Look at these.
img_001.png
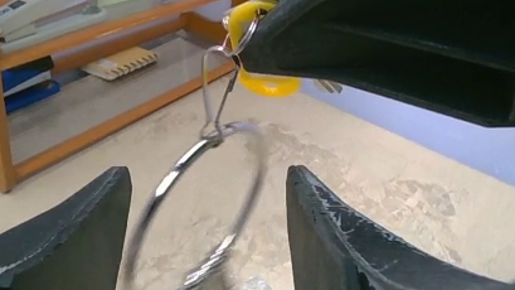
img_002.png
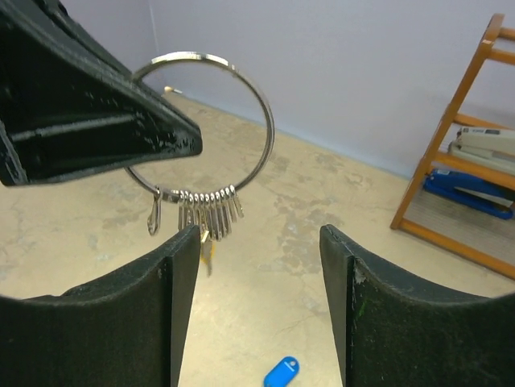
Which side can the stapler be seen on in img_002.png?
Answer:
right
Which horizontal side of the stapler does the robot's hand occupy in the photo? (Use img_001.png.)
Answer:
right
